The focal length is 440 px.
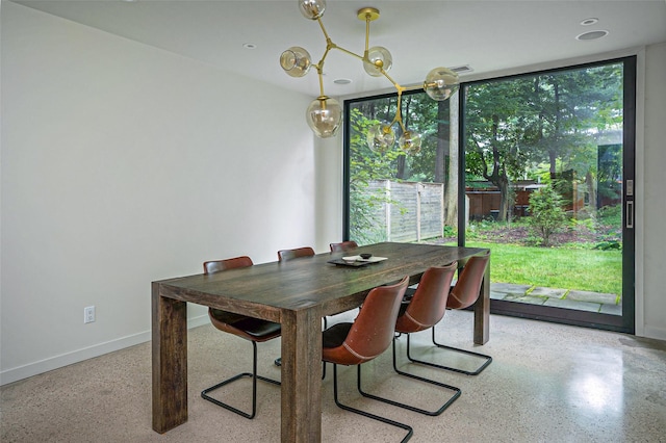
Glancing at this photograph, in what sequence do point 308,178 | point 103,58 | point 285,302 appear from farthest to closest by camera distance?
point 308,178 → point 103,58 → point 285,302

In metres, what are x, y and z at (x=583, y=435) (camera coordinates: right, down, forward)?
(1.27, 1.09, 2.26)

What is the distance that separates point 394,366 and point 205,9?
2781mm

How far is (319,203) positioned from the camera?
580 centimetres

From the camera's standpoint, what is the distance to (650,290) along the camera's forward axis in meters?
3.85

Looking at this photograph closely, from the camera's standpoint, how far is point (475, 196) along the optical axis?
4797 mm

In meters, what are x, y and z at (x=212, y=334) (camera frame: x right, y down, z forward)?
(-1.09, 1.02, 4.02)

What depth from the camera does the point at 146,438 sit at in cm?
225

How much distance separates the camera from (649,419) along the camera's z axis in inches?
95.3

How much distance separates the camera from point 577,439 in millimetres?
2219

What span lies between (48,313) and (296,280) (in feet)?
6.43

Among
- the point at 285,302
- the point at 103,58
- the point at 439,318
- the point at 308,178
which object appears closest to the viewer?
the point at 285,302

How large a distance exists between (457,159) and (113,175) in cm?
341

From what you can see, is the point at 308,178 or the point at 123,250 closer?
the point at 123,250

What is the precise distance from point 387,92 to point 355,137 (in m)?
0.71

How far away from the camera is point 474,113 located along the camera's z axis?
477 cm

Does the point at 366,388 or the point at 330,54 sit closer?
the point at 366,388

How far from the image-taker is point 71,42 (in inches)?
127

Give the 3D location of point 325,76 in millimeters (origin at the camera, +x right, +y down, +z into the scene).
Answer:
(-82, -1533, 4684)

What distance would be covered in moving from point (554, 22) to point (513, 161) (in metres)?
1.58

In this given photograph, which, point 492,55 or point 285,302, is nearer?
point 285,302

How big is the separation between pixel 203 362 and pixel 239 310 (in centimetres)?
156

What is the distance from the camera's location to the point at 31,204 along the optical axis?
3.04m
